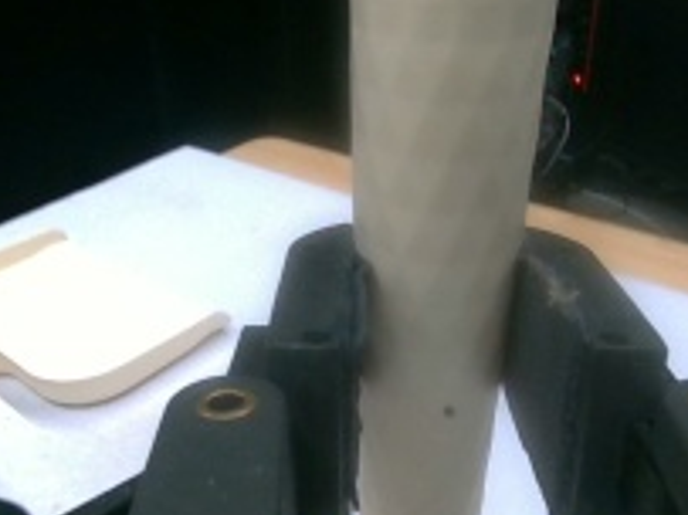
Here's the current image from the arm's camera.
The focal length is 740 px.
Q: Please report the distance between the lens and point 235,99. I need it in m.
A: 1.607 m.
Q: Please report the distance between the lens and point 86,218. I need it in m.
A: 0.554 m.
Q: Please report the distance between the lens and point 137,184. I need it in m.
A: 0.608 m.
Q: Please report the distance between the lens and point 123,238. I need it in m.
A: 0.526 m.
